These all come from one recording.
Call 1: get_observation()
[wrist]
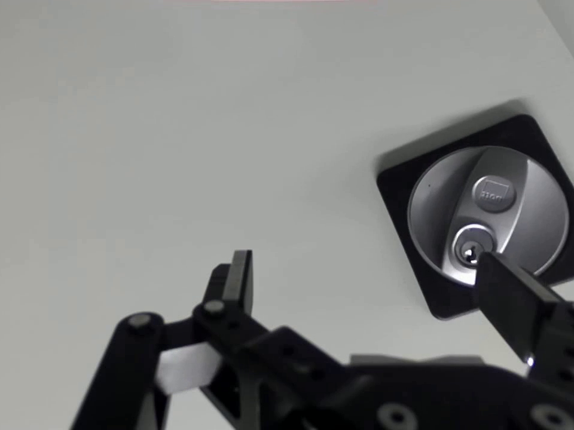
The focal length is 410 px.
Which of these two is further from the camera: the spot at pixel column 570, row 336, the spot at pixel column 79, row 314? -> The spot at pixel column 79, row 314, by depth.
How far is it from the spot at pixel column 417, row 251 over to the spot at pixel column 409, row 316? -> ~36 mm
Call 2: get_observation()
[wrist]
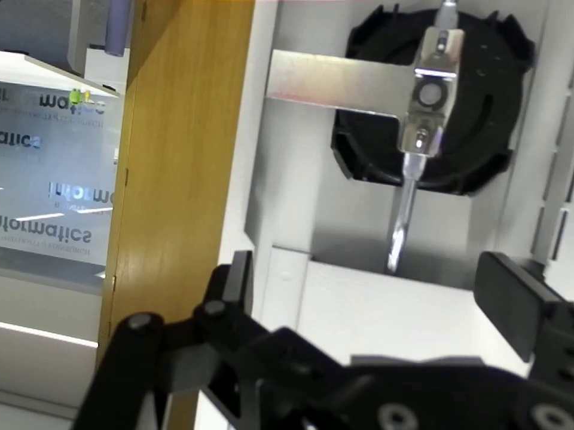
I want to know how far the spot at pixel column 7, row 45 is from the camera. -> Its depth is about 2546 mm.
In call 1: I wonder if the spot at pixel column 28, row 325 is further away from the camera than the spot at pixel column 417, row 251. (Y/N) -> Y
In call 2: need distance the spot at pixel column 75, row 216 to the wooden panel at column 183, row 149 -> 888 mm or so.
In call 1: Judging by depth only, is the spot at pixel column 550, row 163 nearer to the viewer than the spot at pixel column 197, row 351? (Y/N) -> N
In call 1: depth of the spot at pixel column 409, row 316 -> 225 mm or so.
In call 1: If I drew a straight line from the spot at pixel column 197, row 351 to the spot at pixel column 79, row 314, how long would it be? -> My estimate is 209 mm.
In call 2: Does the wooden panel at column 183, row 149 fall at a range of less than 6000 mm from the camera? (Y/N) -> Y
